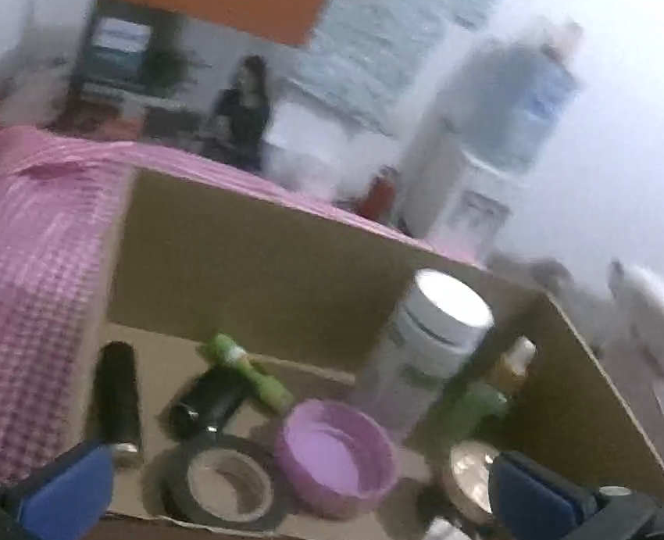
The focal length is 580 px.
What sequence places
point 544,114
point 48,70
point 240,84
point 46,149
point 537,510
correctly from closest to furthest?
point 537,510 → point 46,149 → point 240,84 → point 48,70 → point 544,114

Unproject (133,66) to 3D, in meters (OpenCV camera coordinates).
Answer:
(-0.376, -0.398, 1.043)

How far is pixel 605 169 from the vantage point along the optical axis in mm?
1997

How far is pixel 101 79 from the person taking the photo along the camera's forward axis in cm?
104.0

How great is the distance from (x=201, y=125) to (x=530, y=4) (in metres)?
1.188

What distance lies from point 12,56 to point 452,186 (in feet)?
4.490

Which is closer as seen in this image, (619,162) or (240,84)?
(240,84)

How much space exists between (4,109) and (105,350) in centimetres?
120.1

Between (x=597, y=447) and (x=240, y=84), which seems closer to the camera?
(x=597, y=447)

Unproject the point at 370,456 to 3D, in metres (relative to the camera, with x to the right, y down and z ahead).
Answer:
(0.024, 0.113, 0.347)

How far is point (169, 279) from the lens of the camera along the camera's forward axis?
0.365m

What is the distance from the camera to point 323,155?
1.878m

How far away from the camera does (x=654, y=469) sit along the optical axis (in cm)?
29.9

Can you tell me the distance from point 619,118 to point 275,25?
1.412 meters

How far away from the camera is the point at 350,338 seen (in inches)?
16.70

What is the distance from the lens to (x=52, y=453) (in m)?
0.258

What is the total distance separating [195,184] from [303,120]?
153.6 centimetres

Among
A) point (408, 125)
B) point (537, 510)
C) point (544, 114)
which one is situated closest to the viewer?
point (537, 510)

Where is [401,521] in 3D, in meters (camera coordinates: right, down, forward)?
(0.043, 0.148, 0.324)

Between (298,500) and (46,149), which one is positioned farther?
(46,149)

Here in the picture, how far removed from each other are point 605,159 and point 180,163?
1.887 metres

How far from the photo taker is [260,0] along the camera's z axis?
1.030m

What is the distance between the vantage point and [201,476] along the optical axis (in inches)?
11.26
